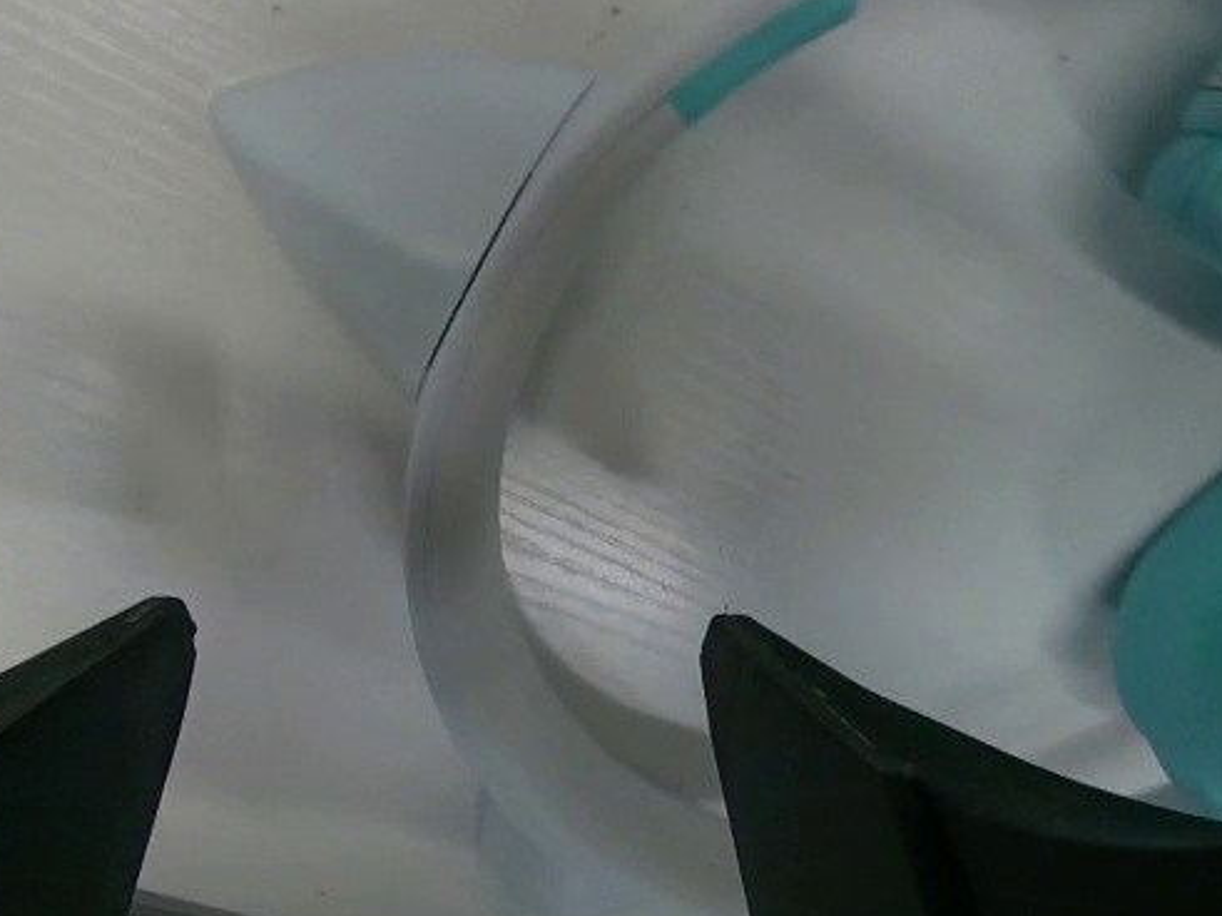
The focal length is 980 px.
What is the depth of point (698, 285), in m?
0.155
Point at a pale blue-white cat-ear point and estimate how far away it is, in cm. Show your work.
Position in the image: (384, 170)
Edges: (240, 84), (495, 230)
Size in pixels = √((495 - 240)² + (230 - 84)²) = 294 px
Actual size ≈ 4.1 cm
Depth = focal length · actual size / size in pixels = 980 · 4.1 / 294 = 13.7 cm
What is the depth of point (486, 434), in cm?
16.2
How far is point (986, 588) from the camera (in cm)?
18.9
